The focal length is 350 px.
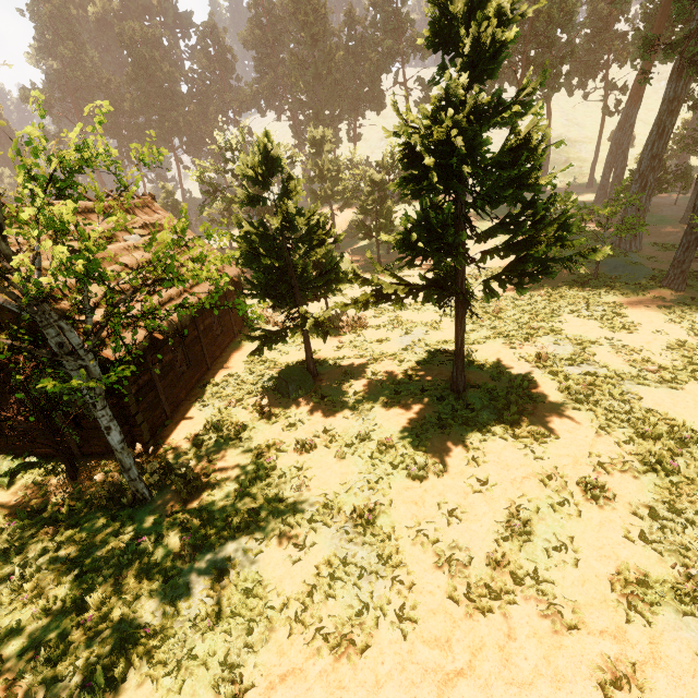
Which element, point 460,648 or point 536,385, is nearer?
point 460,648

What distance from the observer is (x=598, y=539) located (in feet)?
25.1

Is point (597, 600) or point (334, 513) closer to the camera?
point (597, 600)

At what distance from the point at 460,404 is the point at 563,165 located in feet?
211

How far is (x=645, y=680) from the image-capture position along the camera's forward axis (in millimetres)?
5570

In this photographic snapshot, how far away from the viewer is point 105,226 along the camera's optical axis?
14516mm

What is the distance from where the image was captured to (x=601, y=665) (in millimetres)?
5848

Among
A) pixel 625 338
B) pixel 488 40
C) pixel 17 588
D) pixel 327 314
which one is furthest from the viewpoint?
pixel 625 338

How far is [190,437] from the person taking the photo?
12.2 m

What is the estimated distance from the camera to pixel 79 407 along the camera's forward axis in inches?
423

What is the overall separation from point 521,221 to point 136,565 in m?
13.4

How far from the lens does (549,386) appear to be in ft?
40.2

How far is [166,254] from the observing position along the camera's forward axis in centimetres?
620

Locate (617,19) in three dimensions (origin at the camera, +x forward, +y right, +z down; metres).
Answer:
(41.81, 32.21, -39.53)

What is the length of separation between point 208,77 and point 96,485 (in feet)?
234

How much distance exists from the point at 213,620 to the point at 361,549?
3.34 m

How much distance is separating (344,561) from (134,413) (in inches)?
316

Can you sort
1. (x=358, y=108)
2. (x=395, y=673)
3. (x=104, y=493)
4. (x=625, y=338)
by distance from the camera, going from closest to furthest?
(x=395, y=673) → (x=104, y=493) → (x=625, y=338) → (x=358, y=108)

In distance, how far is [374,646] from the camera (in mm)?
6535

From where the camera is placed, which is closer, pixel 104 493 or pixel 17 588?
pixel 17 588

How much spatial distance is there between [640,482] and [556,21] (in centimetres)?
4188

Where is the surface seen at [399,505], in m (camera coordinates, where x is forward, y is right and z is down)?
(9.09, 1.32, 4.07)

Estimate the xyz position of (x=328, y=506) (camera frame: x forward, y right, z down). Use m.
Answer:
(9.29, -0.54, 4.19)
